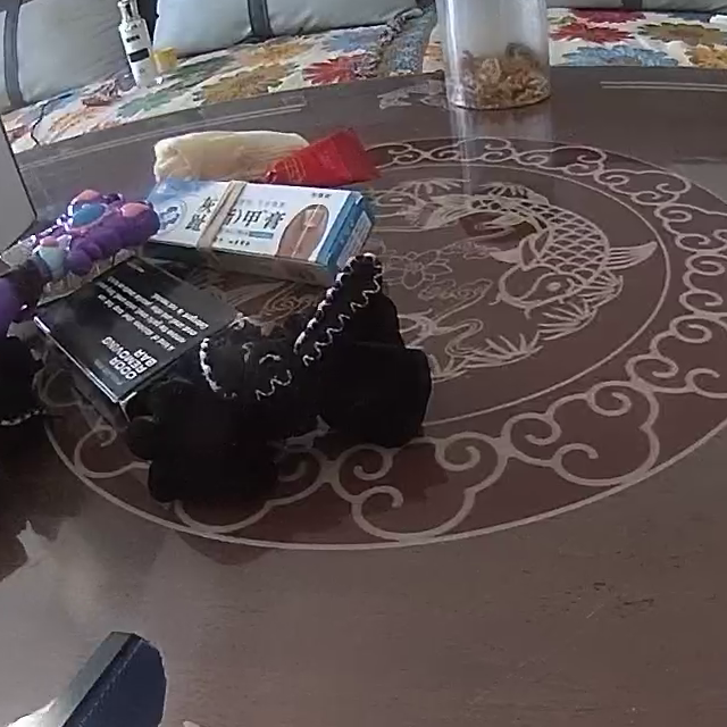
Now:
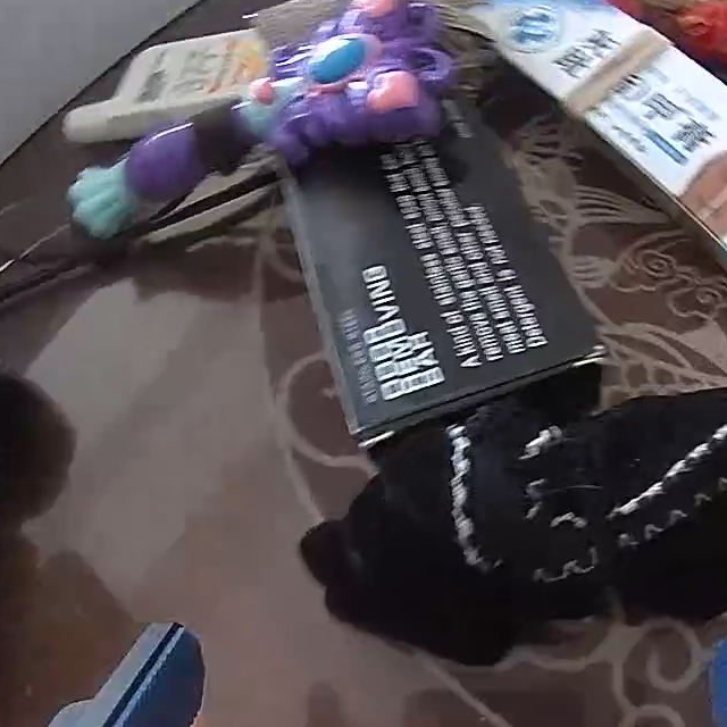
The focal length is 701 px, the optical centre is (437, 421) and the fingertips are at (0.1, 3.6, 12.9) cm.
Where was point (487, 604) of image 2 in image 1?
[234, 437]
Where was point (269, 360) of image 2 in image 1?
[64, 449]
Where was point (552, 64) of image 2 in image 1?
[185, 230]
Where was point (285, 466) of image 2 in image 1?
[88, 487]
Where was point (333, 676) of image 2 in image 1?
[151, 564]
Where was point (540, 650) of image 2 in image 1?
[279, 497]
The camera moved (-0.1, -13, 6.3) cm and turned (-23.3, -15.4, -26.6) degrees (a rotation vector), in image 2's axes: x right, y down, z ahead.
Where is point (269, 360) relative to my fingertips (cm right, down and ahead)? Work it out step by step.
Same point in image 1: (64, 449)
Lens distortion: large, but it has little effect on this depth
Without the rotation = (64, 449) rotated by (23.3, 15.4, 26.6) degrees = (342, 37)
Disparity in y = 37 - 360 = -323 px
Pixels from centre = 37 - 421 = -384 px
Depth = (focal length · move down - pixels from centre · move ahead) / disparity = (701 · (-13) - (-384) · 6.3) / (-323) = (-9113 - (-2419.2)) / (-323) = -6693.8 / (-323) = 20.7 cm
Right of the camera = (x - centre x) · depth / focal length = (269 - 437) · 20.7 / 701 = -5.0 cm
Down from the camera = (y - centre y) · depth / focal length = (360 - 421) · 20.7 / 701 = -1.8 cm
Offset = (right, down, depth) - fingertips = (-5.0, -1.8, 20.7) - (0.1, 3.6, 12.9) = (-5.1, -5.4, 7.8) cm
Between the fingers? no
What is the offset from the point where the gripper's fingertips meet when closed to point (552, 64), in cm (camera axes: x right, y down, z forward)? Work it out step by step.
Same point in image 1: (185, 230)
Lens distortion: large, but it has little effect on this depth
Without the rotation = (185, 230) rotated by (23.3, 15.4, 26.6) degrees = (550, -186)
Disparity in y = -186 - 64 = -250 px
Pixels from centre = -186 - 421 = -607 px
Depth = (focal length · move down - pixels from centre · move ahead) / disparity = (701 · (-13) - (-607) · 6.3) / (-250) = (-9113 - (-3824.1)) / (-250) = -5288.9 / (-250) = 21.2 cm
Right of the camera ≈ 3.9 cm
Down from the camera ≈ -12.0 cm
Offset = (right, down, depth) - fingertips = (3.9, -12.0, 21.2) - (0.1, 3.6, 12.9) = (3.8, -15.6, 8.3) cm
Between the fingers? no
